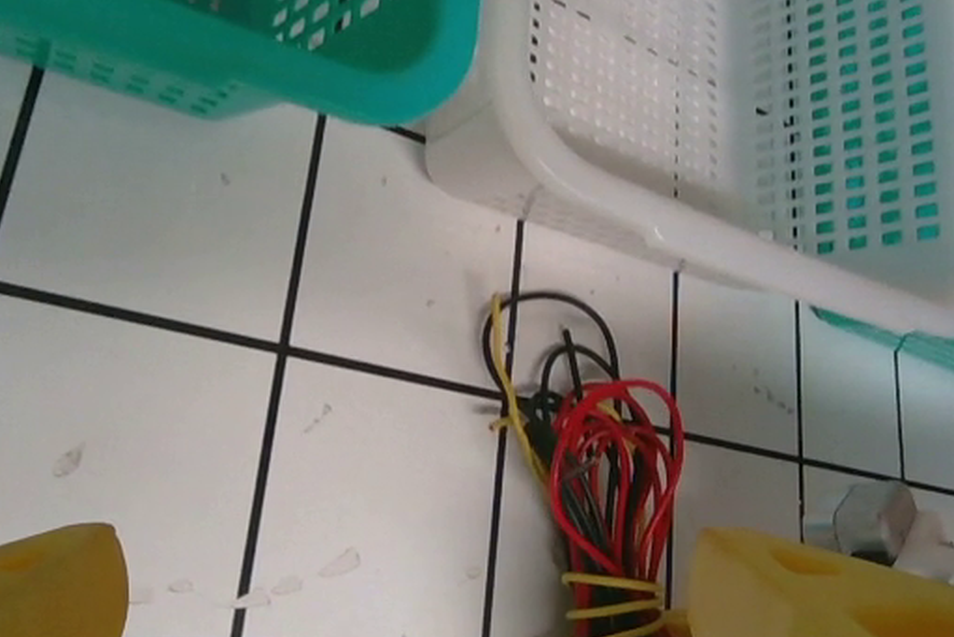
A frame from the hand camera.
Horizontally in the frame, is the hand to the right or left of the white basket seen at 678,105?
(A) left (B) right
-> A
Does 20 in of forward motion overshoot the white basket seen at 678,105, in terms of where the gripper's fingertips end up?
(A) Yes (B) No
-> A
